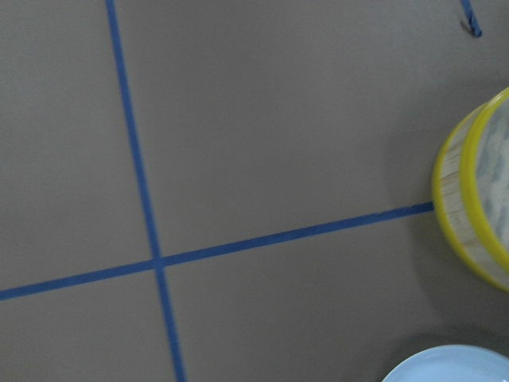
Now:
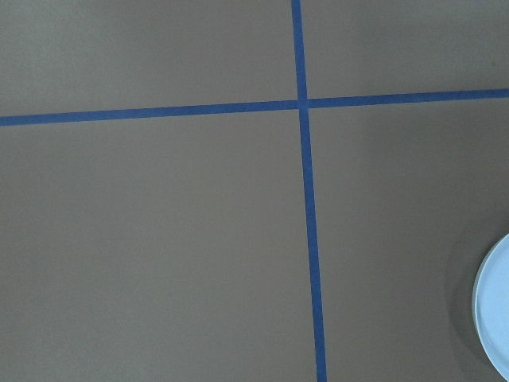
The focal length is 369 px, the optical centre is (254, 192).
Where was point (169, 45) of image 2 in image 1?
out of view
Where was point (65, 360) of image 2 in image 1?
out of view
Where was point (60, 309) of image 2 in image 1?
out of view
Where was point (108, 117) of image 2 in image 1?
out of view
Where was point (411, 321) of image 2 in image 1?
out of view
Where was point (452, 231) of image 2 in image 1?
out of view
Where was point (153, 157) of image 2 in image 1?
out of view
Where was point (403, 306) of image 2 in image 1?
out of view
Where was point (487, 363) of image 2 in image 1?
out of view
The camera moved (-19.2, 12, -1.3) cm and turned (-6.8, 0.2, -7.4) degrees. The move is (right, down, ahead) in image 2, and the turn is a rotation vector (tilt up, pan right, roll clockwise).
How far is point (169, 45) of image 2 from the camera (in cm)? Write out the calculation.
Same point in image 1: out of view, so can't triangulate
Depth by eye: about 39.3 cm
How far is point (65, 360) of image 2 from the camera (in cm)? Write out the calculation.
Same point in image 1: out of view, so can't triangulate
Depth by eye: about 37.6 cm
